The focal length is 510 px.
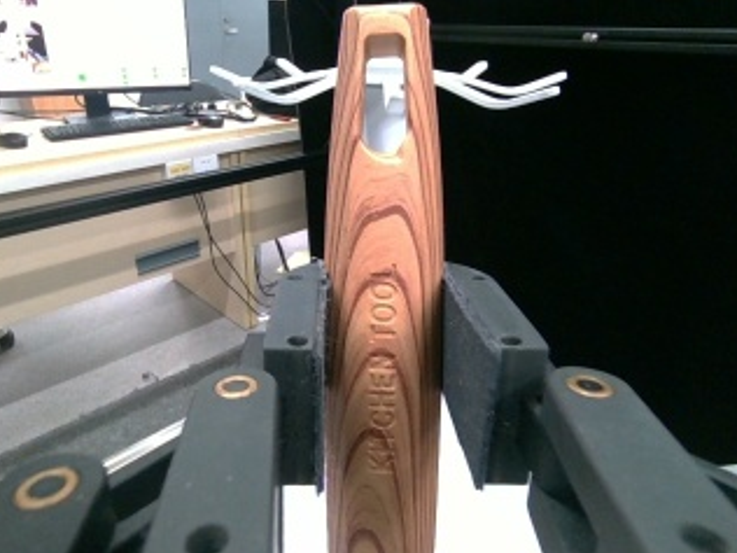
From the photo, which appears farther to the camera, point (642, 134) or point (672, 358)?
point (672, 358)

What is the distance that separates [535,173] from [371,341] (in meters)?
1.173

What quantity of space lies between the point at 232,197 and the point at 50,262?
0.578 meters

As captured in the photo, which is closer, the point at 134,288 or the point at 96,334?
the point at 96,334

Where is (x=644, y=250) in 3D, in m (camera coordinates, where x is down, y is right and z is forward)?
(-0.053, 0.565, 1.082)

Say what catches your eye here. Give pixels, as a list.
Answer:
- hook (516,89)

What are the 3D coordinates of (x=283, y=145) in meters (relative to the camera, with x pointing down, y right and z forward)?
(-0.429, -0.282, 1.647)

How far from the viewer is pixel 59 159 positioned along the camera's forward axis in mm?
1237

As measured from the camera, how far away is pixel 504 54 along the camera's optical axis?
1.134 metres

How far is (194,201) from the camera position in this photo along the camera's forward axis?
1554mm

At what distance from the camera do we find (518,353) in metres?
0.077

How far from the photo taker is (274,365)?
0.248ft

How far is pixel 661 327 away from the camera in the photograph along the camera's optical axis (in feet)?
3.640

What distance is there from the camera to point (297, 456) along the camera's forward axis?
0.262 feet

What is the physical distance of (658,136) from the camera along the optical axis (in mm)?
997

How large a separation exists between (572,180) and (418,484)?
114.2 centimetres

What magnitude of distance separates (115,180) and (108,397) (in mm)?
686

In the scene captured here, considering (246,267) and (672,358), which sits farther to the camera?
(246,267)
